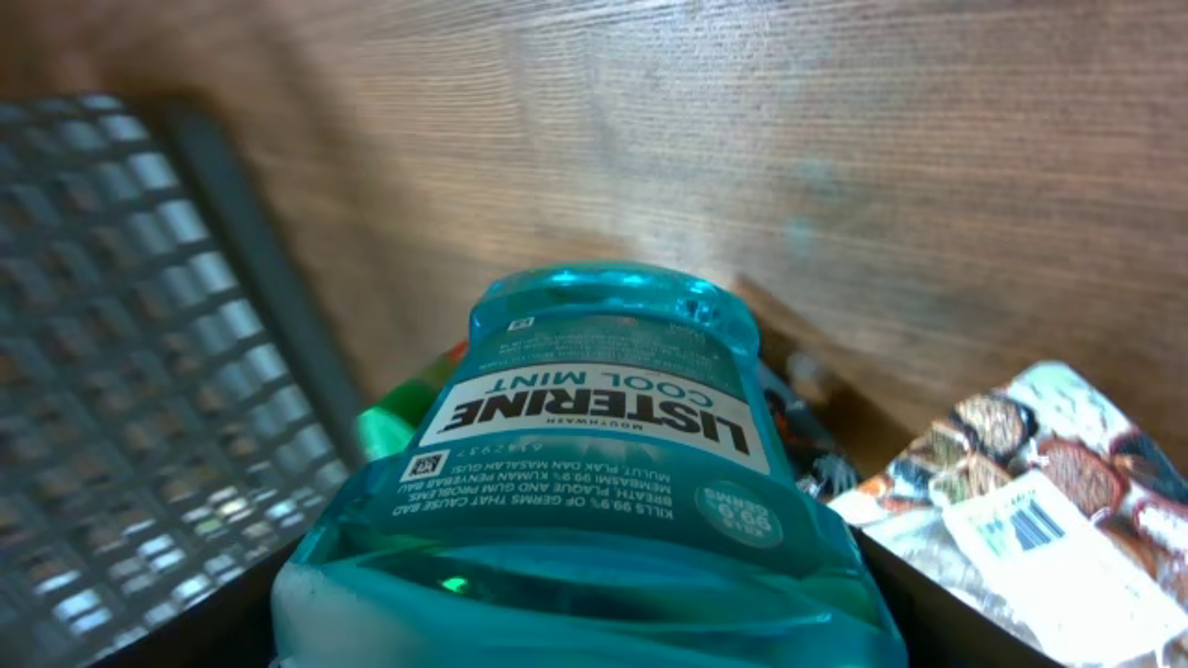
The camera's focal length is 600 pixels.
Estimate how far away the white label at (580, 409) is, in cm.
9.0
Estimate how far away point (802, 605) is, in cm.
6.3
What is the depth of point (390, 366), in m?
0.42
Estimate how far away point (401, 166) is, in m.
0.30
